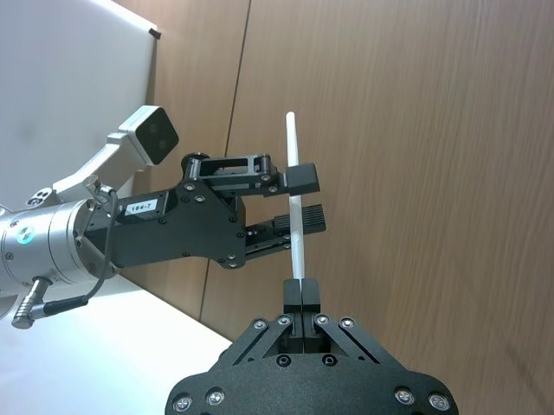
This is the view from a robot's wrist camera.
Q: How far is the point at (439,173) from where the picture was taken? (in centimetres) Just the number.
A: 44.3
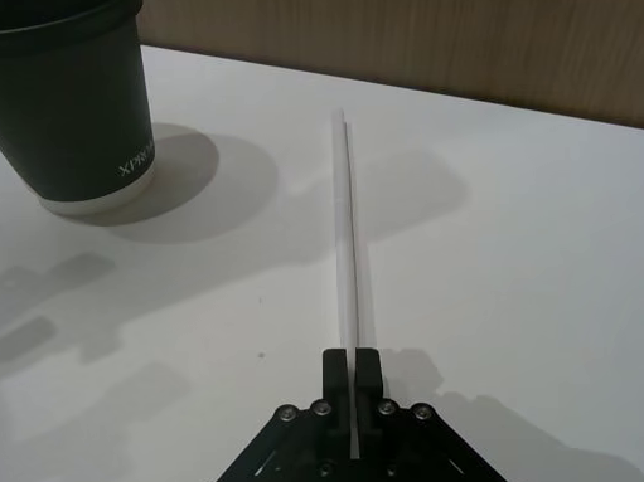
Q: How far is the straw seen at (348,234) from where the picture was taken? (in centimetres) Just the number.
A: 23.3
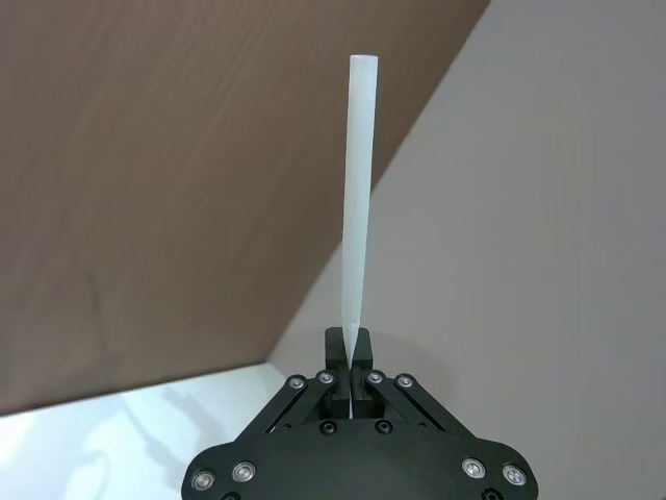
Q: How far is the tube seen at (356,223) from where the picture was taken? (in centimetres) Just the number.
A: 14.9
